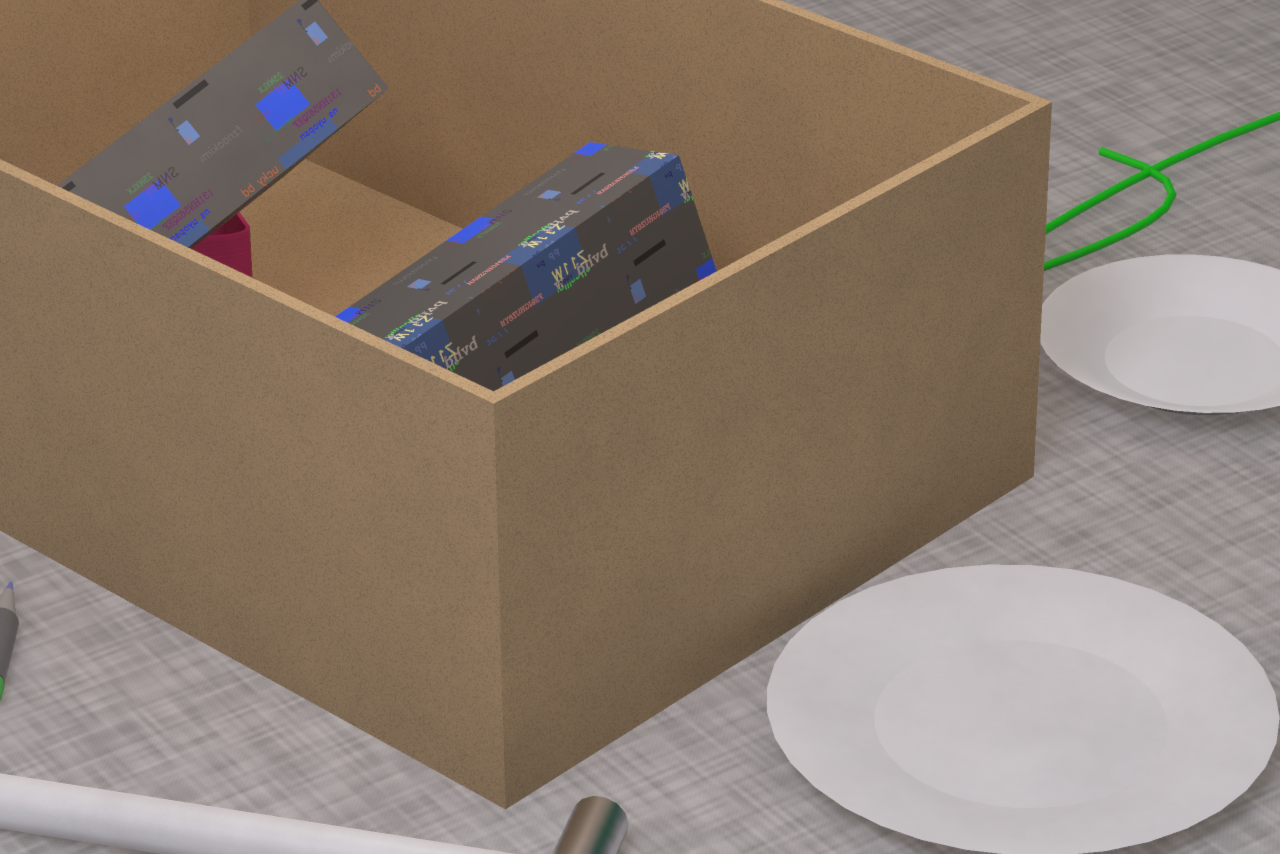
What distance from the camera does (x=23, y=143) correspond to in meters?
2.388

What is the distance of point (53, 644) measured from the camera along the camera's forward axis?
2062mm

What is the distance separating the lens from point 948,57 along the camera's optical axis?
2628 mm

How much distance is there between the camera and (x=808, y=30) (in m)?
2.168

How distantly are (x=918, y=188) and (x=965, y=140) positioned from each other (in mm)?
44

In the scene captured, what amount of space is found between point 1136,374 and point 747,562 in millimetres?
351

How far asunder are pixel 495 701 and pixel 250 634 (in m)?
0.173

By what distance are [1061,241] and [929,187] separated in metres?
0.406

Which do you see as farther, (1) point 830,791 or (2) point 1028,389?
(2) point 1028,389

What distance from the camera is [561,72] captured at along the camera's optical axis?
2.315 metres

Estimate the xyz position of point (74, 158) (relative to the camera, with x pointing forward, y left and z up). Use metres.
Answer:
(2.422, 0.330, 0.157)

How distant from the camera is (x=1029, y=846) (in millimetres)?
1889

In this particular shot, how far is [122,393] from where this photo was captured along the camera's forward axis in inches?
79.75

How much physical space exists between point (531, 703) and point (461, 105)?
55.8 cm

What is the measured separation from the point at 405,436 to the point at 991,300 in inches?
14.40

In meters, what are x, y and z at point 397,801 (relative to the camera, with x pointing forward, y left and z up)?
(1.946, 0.114, -0.175)

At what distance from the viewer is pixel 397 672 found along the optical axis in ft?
6.422

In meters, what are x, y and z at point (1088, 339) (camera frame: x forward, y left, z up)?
(2.300, -0.248, 0.048)

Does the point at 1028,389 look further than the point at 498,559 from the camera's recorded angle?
Yes

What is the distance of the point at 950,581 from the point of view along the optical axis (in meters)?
2.080
